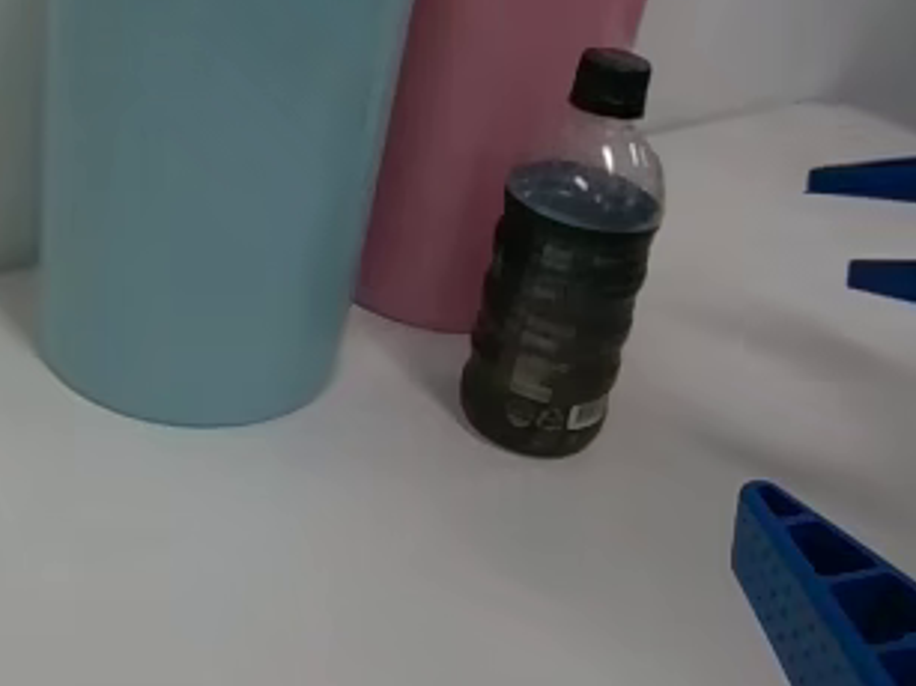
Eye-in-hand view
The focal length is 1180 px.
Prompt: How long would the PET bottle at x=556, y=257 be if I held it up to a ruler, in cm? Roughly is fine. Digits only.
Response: 18

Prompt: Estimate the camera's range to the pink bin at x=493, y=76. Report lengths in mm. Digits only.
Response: 549

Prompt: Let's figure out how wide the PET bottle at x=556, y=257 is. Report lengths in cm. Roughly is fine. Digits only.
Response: 6

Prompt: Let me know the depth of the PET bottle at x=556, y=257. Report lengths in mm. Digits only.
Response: 477

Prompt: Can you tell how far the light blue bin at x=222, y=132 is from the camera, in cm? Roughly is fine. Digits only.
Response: 44

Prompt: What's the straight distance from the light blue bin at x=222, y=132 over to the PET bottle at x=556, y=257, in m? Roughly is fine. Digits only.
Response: 0.15

